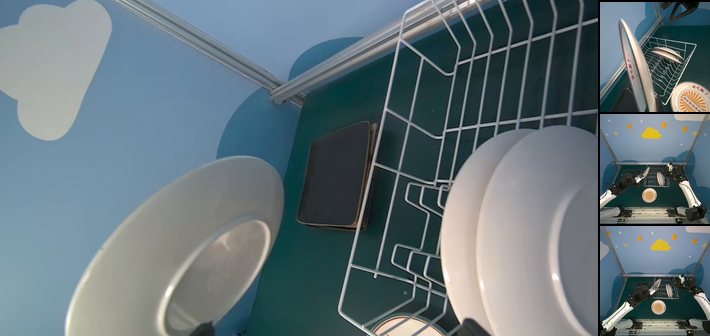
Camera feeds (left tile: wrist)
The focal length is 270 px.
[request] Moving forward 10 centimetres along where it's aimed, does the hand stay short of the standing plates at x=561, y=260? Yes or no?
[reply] No.
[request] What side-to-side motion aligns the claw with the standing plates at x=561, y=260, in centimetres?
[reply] right 16.1
